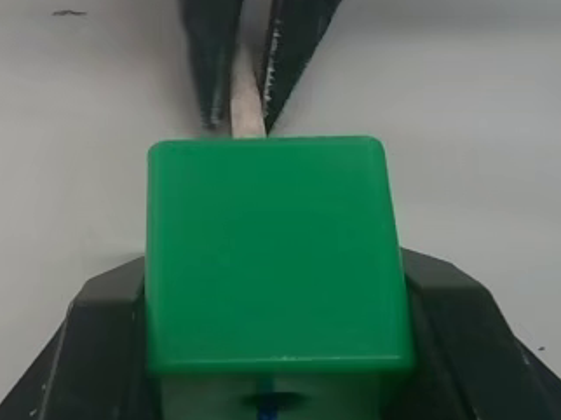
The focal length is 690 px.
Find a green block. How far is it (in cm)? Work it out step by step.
Location: (276, 284)
Opposite edges: (146, 288), (402, 284)
Span in pixels = √((402 − 146)² + (288 − 284)²) = 256 px
Real span ≈ 2.8 cm
Distance from the camera = focal length × real span ÷ span in pixels = 690 × 2.8 ÷ 256 = 7.5 cm
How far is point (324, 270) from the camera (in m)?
0.074
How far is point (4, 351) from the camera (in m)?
0.097
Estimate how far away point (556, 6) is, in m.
0.139
